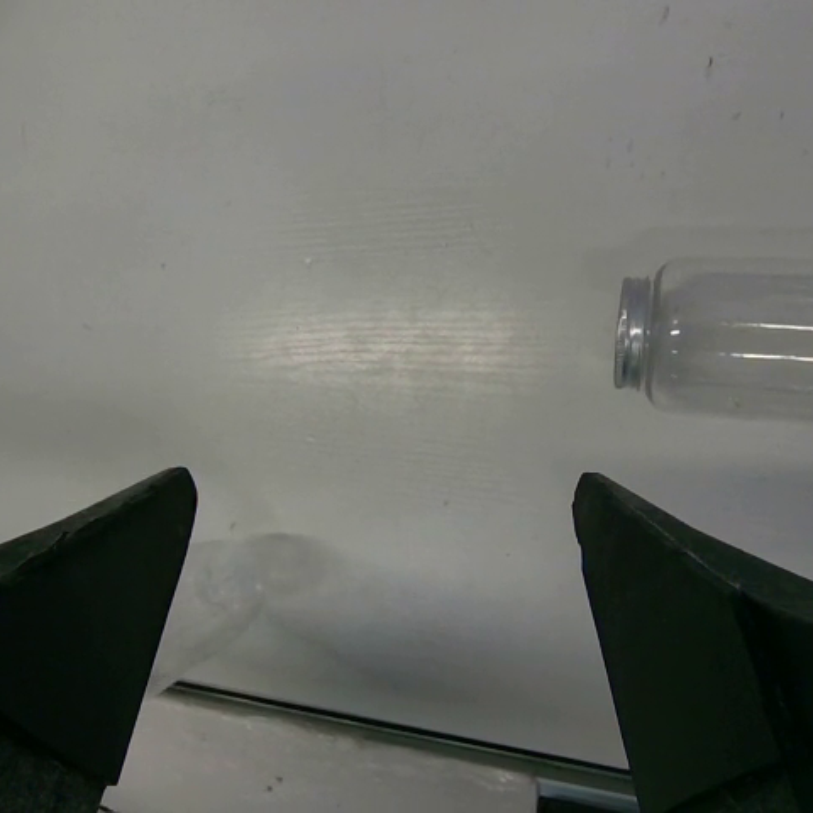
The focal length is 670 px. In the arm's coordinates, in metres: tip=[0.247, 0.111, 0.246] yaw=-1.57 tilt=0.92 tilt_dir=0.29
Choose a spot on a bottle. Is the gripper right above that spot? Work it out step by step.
Bottle: pixel (791, 339)
Going straight down, the gripper lands at: (546, 436)
Error right in the picture: about 0.118 m
Error up in the picture: about 0.049 m
Picture right, in the arm's axes = (cos(yaw), sin(yaw)) = (cos(-1.57), sin(-1.57)) = (0.001, -1.000)
Picture up, in the arm's axes = (-sin(yaw), cos(yaw)) = (1.000, 0.001)
Move = error right * picture right + error up * picture up = 0.118 * (0.001, -1.000) + 0.049 * (1.000, 0.001) = (0.049, -0.118) m
Goal = tip + move = (0.247, 0.111) + (0.049, -0.118) = (0.296, -0.007) m
Length of the move = sqrt(0.049^2 + (-0.118)^2) = 0.128 m
Lined up (within 0.02 m)? 0.128 >= 0.02, so no
